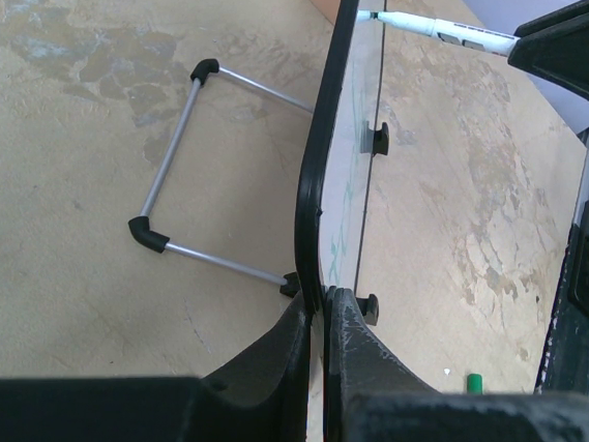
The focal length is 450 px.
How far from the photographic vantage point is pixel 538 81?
0.694 metres

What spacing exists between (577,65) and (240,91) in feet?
0.798

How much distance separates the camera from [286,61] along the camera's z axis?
15.82 inches

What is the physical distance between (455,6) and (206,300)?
1.913ft

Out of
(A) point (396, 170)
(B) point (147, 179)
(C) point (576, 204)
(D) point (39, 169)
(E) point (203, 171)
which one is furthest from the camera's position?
(C) point (576, 204)

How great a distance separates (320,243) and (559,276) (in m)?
0.484

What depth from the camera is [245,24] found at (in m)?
0.396

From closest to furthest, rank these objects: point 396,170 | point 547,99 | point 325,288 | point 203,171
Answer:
point 325,288 < point 203,171 < point 396,170 < point 547,99

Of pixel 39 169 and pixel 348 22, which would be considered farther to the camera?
pixel 39 169

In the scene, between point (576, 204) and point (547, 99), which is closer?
point (576, 204)

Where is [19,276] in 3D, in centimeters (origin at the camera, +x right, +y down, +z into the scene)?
(-13.7, 2.8, 24.0)

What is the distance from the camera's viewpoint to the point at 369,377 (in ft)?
0.260

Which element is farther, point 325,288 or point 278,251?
point 278,251

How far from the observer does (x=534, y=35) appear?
196mm

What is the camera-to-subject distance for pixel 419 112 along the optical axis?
1.553 feet

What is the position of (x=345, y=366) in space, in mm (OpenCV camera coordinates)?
(10, 28, 85)

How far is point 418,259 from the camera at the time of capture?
380 mm

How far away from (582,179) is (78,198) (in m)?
0.652

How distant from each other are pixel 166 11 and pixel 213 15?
0.134ft

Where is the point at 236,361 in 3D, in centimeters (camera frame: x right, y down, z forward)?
(-1.1, 2.8, 8.9)

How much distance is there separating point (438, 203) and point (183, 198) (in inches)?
9.73

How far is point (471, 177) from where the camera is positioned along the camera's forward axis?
18.54 inches

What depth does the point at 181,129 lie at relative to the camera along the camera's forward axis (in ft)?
1.042
